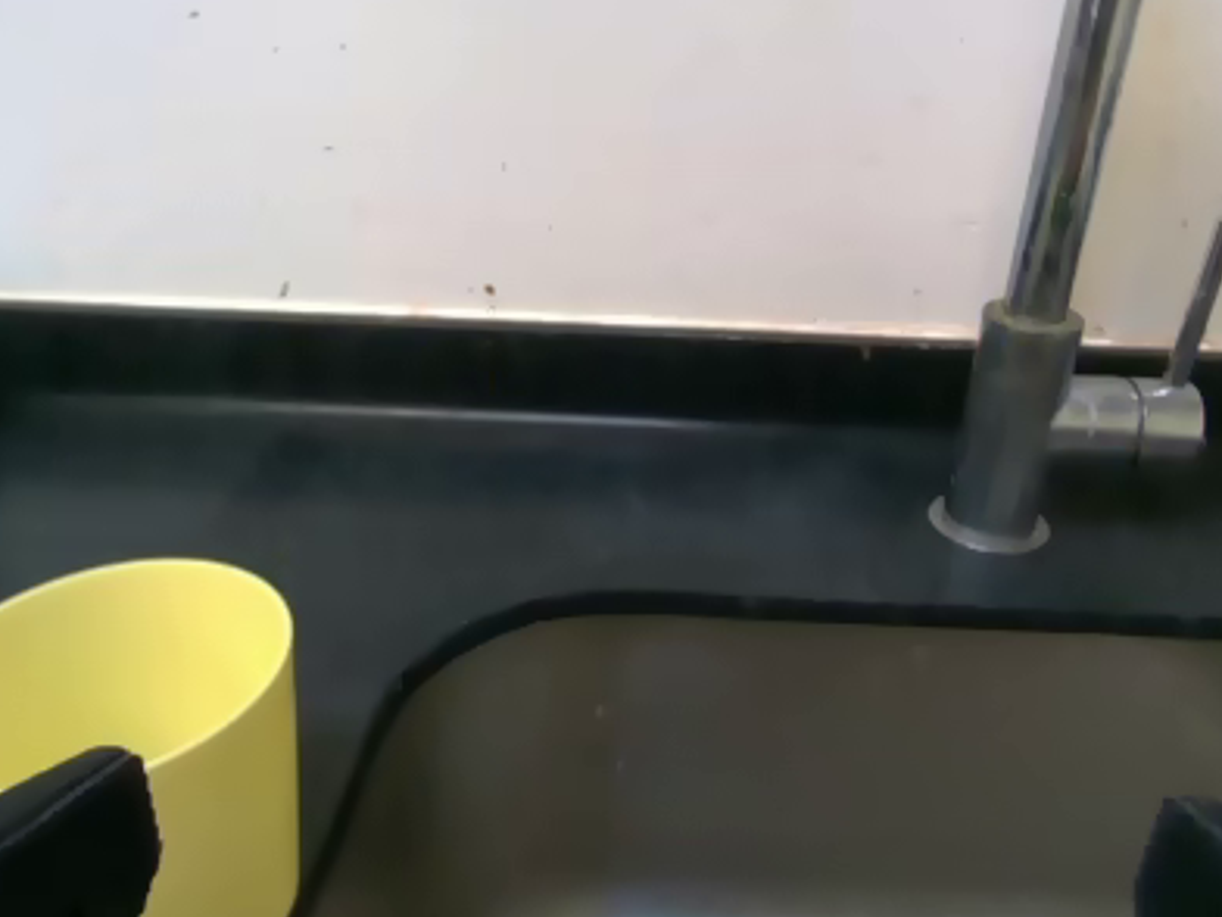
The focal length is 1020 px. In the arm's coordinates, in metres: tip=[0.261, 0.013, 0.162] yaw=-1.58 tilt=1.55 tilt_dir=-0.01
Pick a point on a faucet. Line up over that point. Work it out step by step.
Faucet: pixel (1042, 410)
Where the gripper would land: below the image
Offset right in the image ≈ 0.139 m
Offset up in the image ≈ 0.275 m
Image right, in the arm's axes = (cos(yaw), sin(yaw)) = (cos(-1.58), sin(-1.58)) = (-0.009, -1.000)
Image up, in the arm's axes = (-sin(yaw), cos(yaw)) = (1.000, -0.009)
Move = offset right × image right + offset up × image up = 0.139 × (-0.009, -1.000) + 0.275 × (1.000, -0.009) = (0.274, -0.141) m
Target = tip + move = (0.261, 0.013) + (0.274, -0.141) = (0.535, -0.128) m
Distance to move = √(0.274² + (-0.141)²) = 0.308 m
Lined up already (within 0.02 m)? 0.308 ≥ 0.02, so no
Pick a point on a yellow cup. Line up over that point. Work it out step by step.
Yellow cup: pixel (129, 659)
Where the gripper would land: below the image
Offset right in the image ≈ -0.135 m
Offset up in the image ≈ 0.129 m
Image right, in the arm's axes = (cos(yaw), sin(yaw)) = (cos(-1.58), sin(-1.58)) = (-0.009, -1.000)
Image up, in the arm's axes = (-sin(yaw), cos(yaw)) = (1.000, -0.009)
Move = offset right × image right + offset up × image up = -0.135 × (-0.009, -1.000) + 0.129 × (1.000, -0.009) = (0.130, 0.134) m
Target = tip + move = (0.261, 0.013) + (0.130, 0.134) = (0.391, 0.147) m
Distance to move = √(0.130² + 0.134²) = 0.187 m
Lined up already (within 0.02 m)? 0.187 ≥ 0.02, so no
